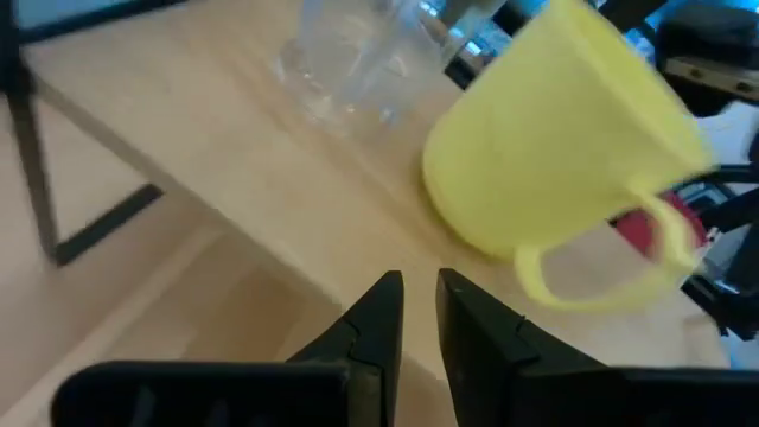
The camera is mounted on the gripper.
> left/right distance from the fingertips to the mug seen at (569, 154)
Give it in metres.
0.054 m right
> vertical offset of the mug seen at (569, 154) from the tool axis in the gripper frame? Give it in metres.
0.031 m up
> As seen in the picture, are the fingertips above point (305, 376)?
yes
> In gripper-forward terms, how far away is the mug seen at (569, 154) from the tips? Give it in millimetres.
35 mm
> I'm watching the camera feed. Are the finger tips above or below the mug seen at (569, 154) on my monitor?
below
